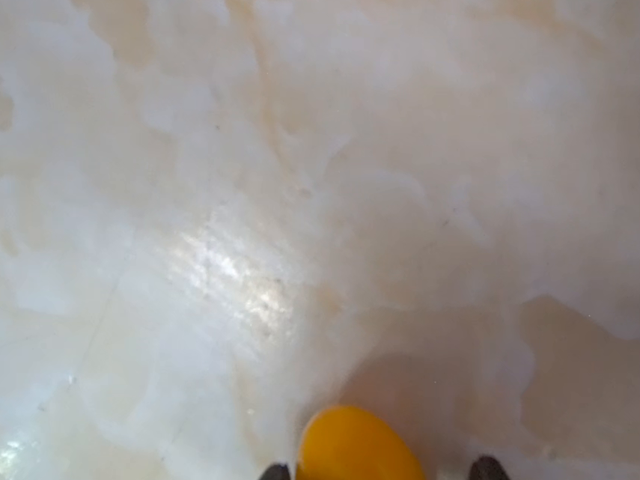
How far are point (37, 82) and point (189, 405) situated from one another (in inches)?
2.53

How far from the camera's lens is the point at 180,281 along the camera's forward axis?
102 mm

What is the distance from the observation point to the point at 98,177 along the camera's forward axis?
99 millimetres

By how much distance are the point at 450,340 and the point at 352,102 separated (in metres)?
0.045

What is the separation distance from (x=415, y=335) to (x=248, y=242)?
3.5 cm

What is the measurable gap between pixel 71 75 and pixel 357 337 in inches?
2.70

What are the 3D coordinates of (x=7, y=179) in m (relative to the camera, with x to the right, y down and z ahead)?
(-0.058, -0.011, 0.103)

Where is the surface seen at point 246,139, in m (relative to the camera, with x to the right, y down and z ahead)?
(-0.013, -0.017, 0.092)

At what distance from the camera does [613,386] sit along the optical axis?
90 millimetres

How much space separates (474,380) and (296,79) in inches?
2.42

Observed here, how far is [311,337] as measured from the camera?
0.099m

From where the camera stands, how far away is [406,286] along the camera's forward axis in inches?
3.65

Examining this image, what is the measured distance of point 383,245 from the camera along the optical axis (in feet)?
0.301

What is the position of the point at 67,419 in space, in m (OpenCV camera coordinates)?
(-0.051, 0.034, 0.115)

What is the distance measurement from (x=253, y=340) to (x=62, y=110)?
0.174 feet

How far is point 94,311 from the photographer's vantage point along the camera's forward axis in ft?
0.351

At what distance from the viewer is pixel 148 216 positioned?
99 mm

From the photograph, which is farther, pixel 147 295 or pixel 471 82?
pixel 147 295

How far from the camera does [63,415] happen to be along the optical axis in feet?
0.377
